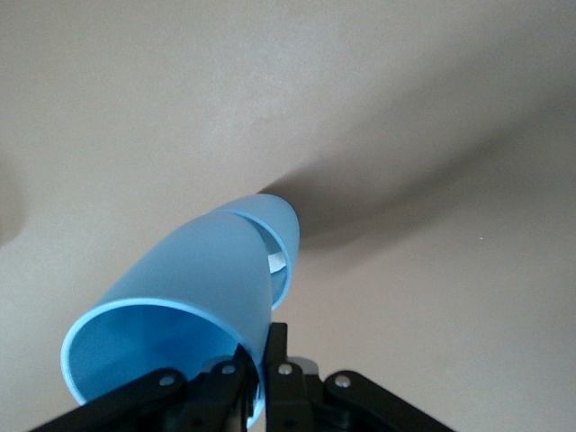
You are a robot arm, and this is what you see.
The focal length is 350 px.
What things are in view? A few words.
Two cups, gripper fingers, plain surface
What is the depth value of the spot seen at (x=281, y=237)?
about 9.0 inches
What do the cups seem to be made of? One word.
Plastic
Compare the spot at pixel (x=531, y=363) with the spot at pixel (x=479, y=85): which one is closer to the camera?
the spot at pixel (x=479, y=85)
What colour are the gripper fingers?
The gripper fingers are black.
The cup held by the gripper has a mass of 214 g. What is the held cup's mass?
The held cup's mass is 214 g.
